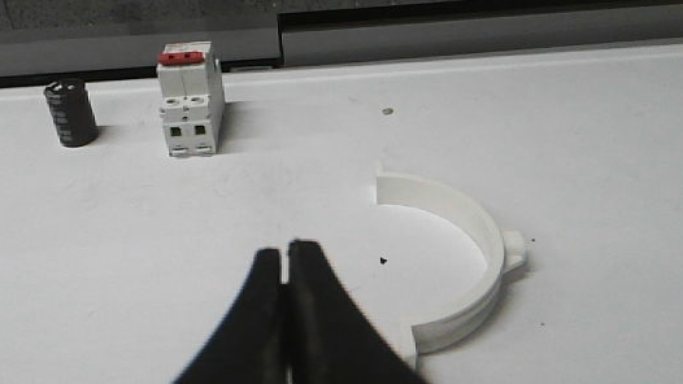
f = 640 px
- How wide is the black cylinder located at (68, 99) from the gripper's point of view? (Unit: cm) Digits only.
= 2.8
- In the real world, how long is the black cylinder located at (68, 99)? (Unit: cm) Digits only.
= 5.1
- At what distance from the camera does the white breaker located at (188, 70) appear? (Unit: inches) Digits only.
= 17.7
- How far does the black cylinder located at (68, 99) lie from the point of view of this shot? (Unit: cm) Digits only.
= 47.6
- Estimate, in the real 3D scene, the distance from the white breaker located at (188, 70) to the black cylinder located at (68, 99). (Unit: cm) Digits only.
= 9.8
